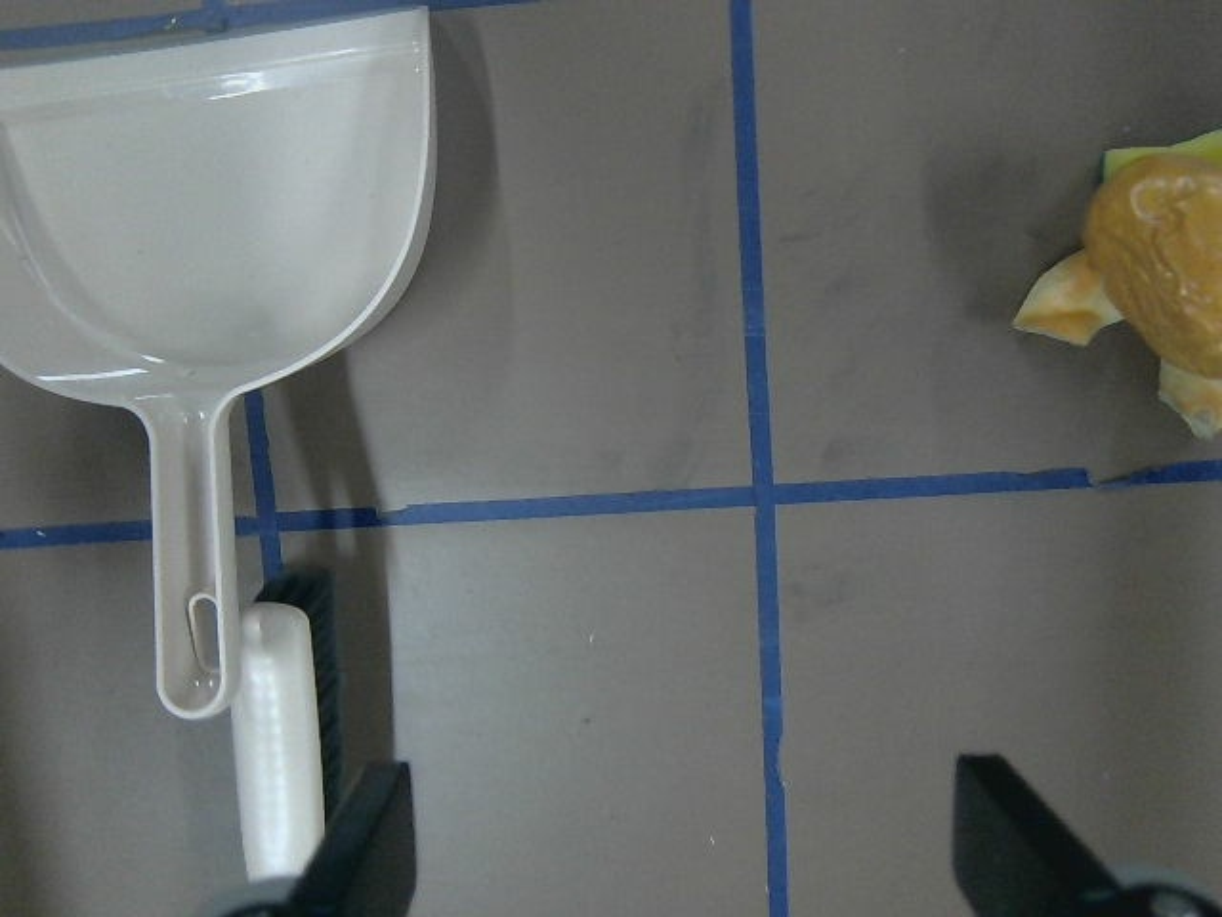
The trash near 1156,268 and the dustpan near 212,213: which is further from the camera? Answer in a sentence.

Seen from the camera, of the trash near 1156,268 and the dustpan near 212,213 the further one is the dustpan.

what depth is the brush near 289,747 at
Answer in a sentence.

In camera coordinates, the brush near 289,747 has a depth of 0.385 m.

longest dimension the brush near 289,747
Answer in a sentence.

Taking its longest dimension, the brush near 289,747 measures about 0.133 m.

